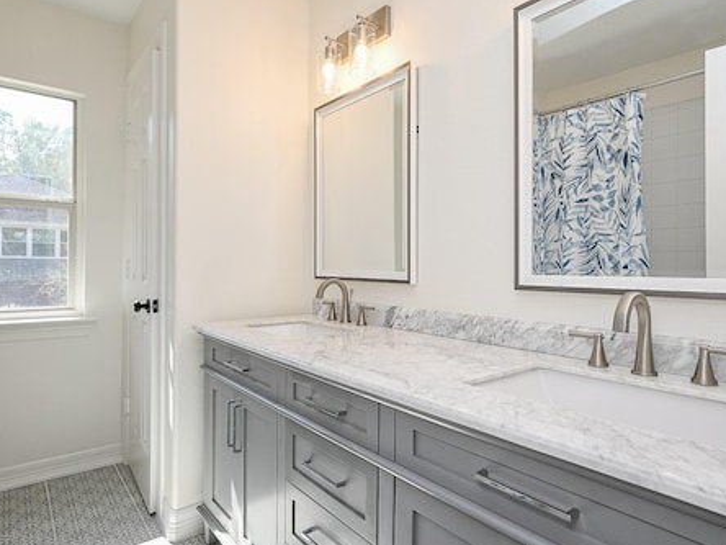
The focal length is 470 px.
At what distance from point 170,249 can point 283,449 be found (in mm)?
1074

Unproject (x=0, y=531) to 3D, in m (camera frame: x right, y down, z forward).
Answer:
(-1.58, 1.14, 2.17)

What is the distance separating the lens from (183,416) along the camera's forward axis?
6.90 feet

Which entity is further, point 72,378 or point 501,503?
point 72,378

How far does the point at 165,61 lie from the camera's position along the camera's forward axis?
2.18m

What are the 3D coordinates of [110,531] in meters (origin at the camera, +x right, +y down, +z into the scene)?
(-1.11, 1.15, 2.16)

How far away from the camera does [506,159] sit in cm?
149

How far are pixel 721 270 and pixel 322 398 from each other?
1027mm

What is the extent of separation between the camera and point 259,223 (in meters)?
2.33

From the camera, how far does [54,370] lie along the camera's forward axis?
273cm

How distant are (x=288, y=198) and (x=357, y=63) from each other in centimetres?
74

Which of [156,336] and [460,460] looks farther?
[156,336]

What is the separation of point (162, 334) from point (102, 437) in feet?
3.77

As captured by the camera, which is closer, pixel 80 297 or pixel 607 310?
pixel 607 310

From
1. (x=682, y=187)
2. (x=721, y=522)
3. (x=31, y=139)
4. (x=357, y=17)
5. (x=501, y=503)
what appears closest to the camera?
(x=721, y=522)

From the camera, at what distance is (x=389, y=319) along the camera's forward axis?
193cm

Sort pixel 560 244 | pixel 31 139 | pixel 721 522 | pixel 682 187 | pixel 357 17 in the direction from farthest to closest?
pixel 31 139
pixel 357 17
pixel 560 244
pixel 682 187
pixel 721 522

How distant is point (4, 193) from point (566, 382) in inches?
114

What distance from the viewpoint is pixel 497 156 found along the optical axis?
151 centimetres

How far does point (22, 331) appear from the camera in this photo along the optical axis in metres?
2.63

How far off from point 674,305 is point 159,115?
2.17 meters

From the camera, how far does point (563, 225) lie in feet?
4.46

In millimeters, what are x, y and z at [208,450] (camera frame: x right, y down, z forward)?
(-649, 758, 2050)
